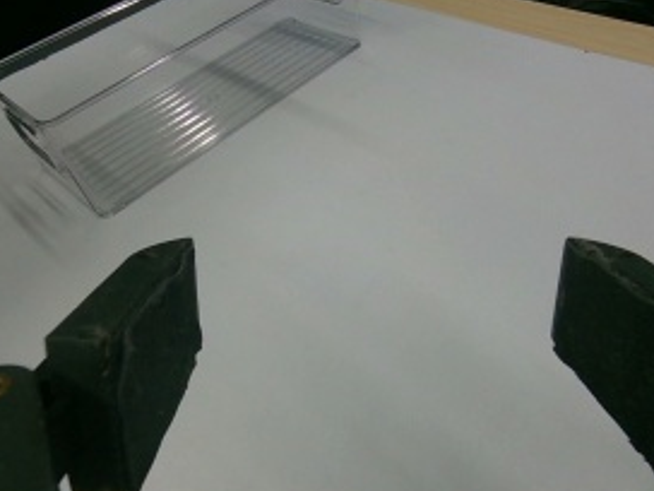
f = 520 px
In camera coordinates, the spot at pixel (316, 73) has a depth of 40.3 centimetres.
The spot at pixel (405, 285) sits 26.2 centimetres from the camera.
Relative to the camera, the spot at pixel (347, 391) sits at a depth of 22.9 centimetres.
